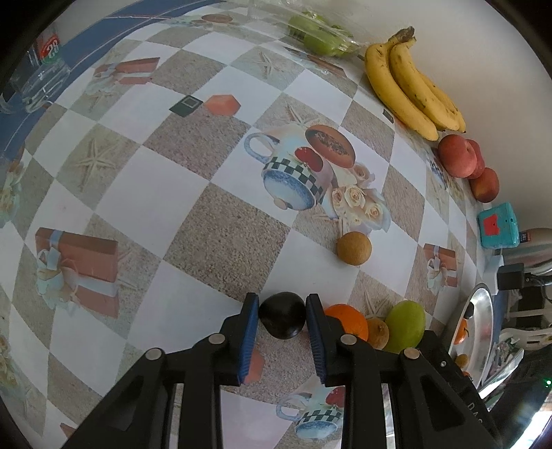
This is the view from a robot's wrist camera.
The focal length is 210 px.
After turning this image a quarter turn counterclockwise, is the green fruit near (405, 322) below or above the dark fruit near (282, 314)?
above
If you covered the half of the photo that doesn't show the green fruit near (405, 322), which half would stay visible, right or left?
right
